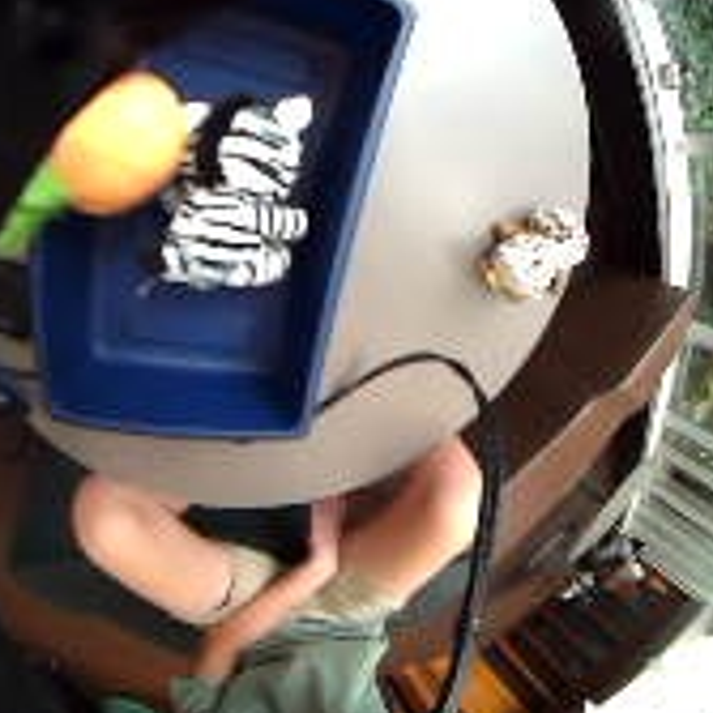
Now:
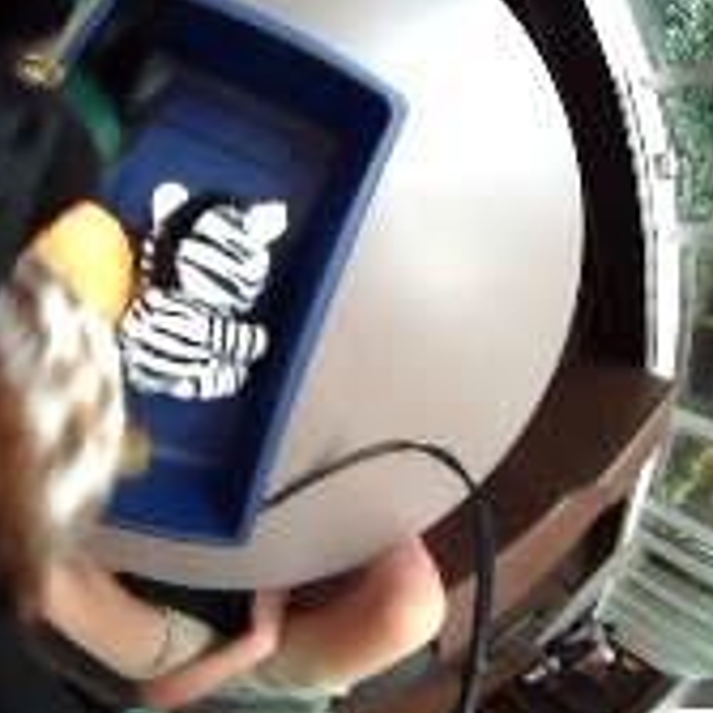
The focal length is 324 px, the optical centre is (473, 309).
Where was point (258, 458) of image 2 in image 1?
[311, 355]
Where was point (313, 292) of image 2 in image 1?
[353, 181]
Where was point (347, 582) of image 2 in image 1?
[394, 488]
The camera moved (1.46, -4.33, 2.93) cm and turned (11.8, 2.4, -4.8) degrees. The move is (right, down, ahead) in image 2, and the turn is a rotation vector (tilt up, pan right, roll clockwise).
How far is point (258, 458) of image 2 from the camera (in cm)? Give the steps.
Match in image 1: (311, 355)
Lens distortion: too large to triangulate
Estimated depth ~ 19.3 cm
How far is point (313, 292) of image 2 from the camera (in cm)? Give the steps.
Match in image 1: (353, 181)
Lens distortion: too large to triangulate
Estimated depth ~ 19.8 cm
